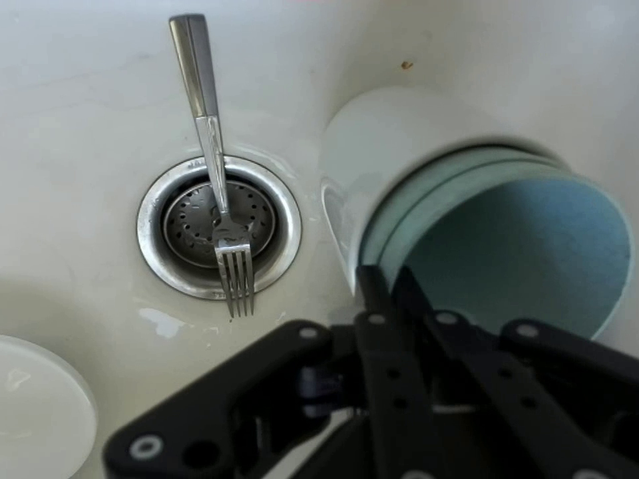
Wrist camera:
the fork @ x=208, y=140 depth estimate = 29.7 cm
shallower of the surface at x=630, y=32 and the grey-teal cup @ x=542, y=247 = the grey-teal cup @ x=542, y=247
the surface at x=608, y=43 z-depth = 31.0 cm
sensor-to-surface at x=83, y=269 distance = 32.2 cm
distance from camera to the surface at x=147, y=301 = 34.4 cm
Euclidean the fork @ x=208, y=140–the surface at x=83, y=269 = 12.4 cm
